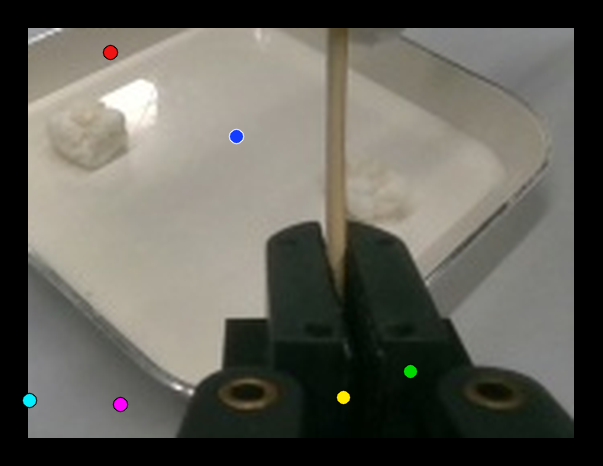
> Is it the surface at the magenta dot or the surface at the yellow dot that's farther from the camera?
the surface at the magenta dot
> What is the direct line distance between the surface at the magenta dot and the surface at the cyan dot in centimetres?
2.1 centimeters
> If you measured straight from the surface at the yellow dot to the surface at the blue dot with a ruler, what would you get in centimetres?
16.1 centimeters
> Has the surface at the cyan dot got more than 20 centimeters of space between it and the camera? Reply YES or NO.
NO
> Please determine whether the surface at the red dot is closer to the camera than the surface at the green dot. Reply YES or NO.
NO
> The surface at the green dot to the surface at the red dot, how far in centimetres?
20.5 centimeters
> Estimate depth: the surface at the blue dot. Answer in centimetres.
22.8 centimeters
